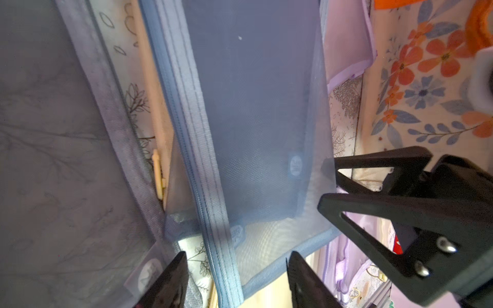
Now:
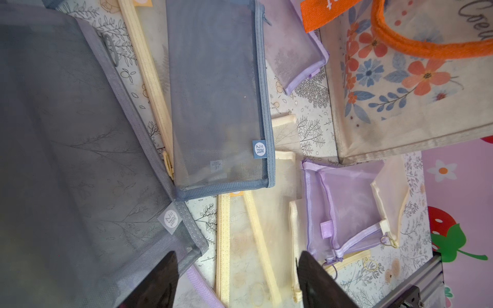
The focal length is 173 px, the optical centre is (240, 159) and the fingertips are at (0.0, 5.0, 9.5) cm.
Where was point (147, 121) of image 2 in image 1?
[127, 82]
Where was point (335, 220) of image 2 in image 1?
[348, 258]
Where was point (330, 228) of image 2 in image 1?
[343, 269]
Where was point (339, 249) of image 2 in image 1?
[346, 293]
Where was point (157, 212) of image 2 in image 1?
[124, 253]
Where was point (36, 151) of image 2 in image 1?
out of view
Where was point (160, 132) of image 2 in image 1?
[149, 110]
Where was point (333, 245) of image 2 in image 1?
[341, 287]
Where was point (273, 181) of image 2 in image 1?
[302, 213]
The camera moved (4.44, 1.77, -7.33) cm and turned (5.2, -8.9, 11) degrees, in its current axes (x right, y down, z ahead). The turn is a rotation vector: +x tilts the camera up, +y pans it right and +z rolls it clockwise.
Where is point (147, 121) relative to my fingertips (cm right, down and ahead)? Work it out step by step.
Same point in image 1: (127, 82)
Lens distortion: small
Without the rotation = (127, 82) rotated by (-5.2, 8.9, -11) degrees = (155, 123)
Parallax in x = 155 − 147 = 8 px, too small to triangulate
Depth by eye ≈ 17.6 cm
Right of the camera ≈ -9.5 cm
Down from the camera ≈ -3.6 cm
Offset = (right, down, depth) − fingertips = (-9.5, -3.6, 17.6) − (0.0, 5.0, 9.5) = (-9.5, -8.6, 8.1) cm
Between the fingers? no
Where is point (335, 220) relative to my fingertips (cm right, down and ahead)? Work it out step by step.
Same point in image 1: (348, 258)
Lens distortion: small
Without the rotation = (348, 258) rotated by (-5.2, 8.9, -11) degrees = (421, 265)
Parallax in x = 421 − 335 = 86 px
Pixels from centre = 421 − 240 = 181 px
Depth = (focal length × move right − pixels from centre × move ahead) ÷ parallax = (173 × 4.44 − 181 × (-7.33)) ÷ 86 = (768.12 − (-1326.73)) ÷ 86 = 2094.85 ÷ 86 = 24.4 cm
Right of the camera ≈ 13.4 cm
Down from the camera ≈ 8.1 cm
Offset = (right, down, depth) − fingertips = (13.4, 8.1, 24.4) − (0.0, 5.0, 9.5) = (13.4, 3.1, 14.9) cm
Between the fingers? no
